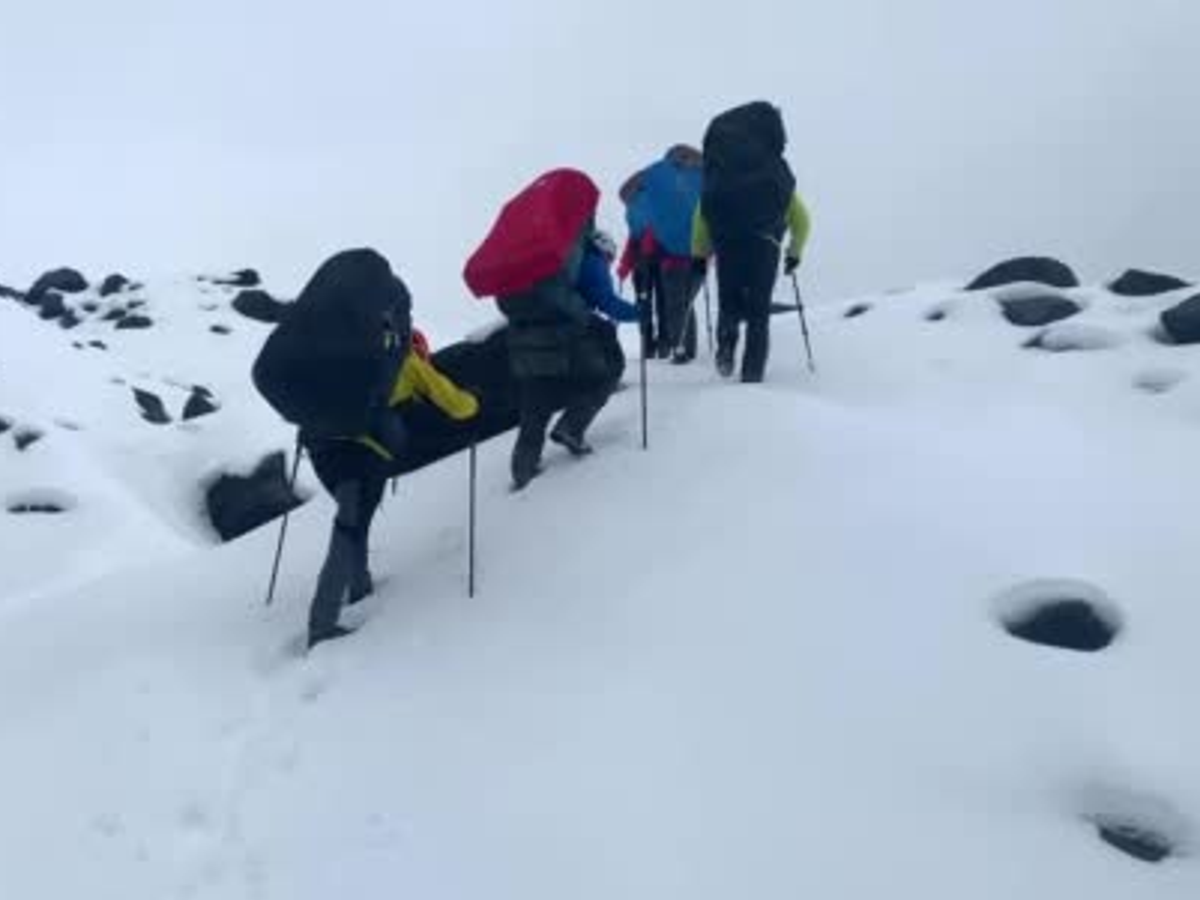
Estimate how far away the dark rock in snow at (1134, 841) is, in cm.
452.3
